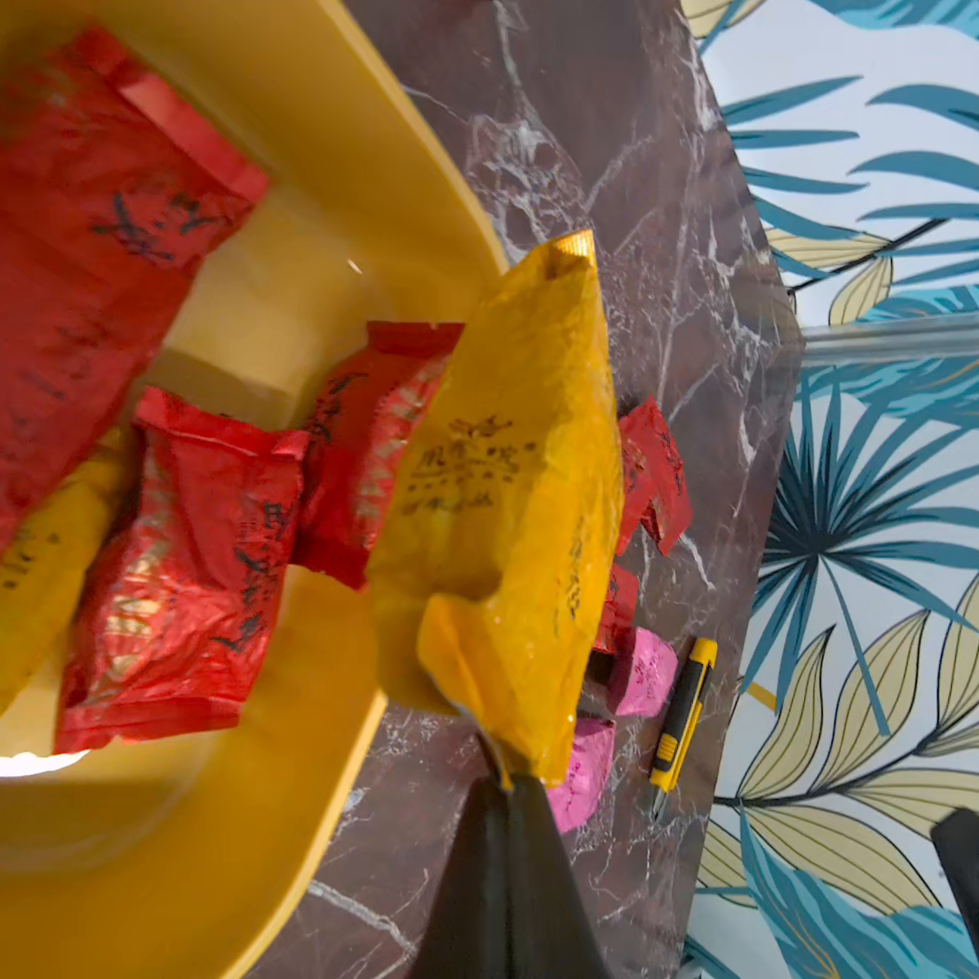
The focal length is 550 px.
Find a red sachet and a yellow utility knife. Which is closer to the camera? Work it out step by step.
Red sachet: at (174, 623), depth ≈ 15.5 cm
Yellow utility knife: at (680, 719), depth ≈ 48.7 cm
Compare the depths: 15.5 < 48.7
Answer: red sachet
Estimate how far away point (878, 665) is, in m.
0.607
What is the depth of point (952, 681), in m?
0.564
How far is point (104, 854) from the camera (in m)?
0.170
